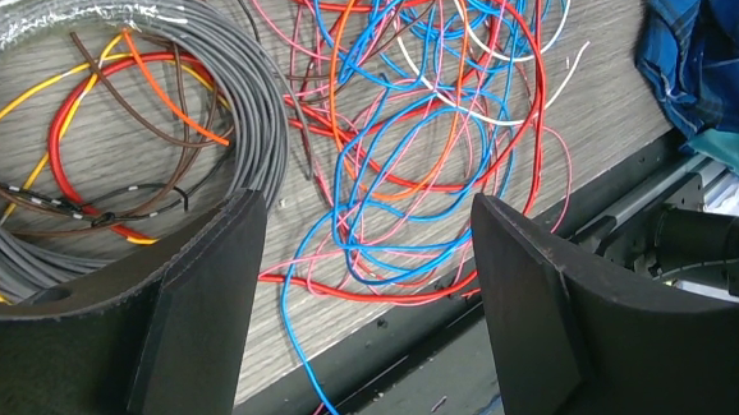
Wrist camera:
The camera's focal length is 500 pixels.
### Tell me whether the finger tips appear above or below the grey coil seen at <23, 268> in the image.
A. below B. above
B

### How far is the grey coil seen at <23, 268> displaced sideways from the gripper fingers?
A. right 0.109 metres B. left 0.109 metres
B

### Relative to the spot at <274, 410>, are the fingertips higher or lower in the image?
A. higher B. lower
A

